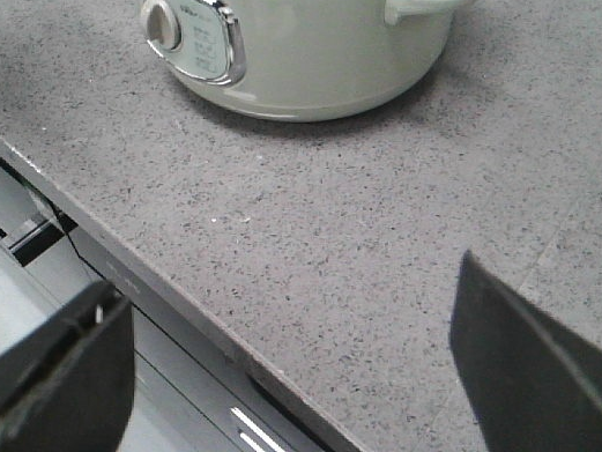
To make more packing room between the gripper and the round knob, which direction should the round knob be pushed, as seen from the camera, right or left?
left
Suppose the right side of the image were blacked out. Would the round knob be hidden?
no
